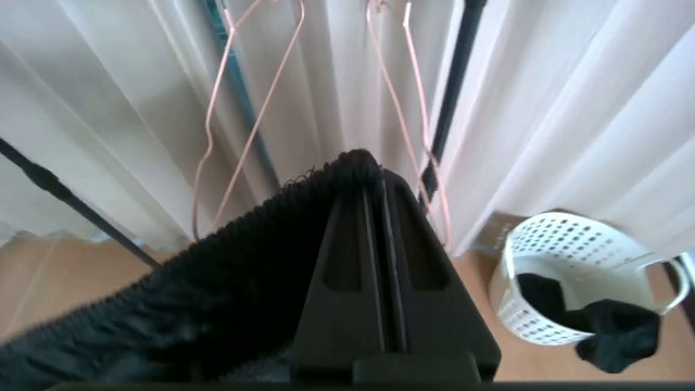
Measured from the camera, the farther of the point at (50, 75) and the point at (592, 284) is the point at (592, 284).
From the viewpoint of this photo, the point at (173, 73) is six hundred ninety-five millimetres away.
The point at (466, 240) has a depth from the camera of one thousand two hundred twenty-five millimetres.
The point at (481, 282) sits one thousand three hundred fifty-one millimetres from the camera.
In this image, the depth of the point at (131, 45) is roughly six hundred twenty-two millimetres.
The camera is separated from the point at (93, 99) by seven hundred forty-nine millimetres.
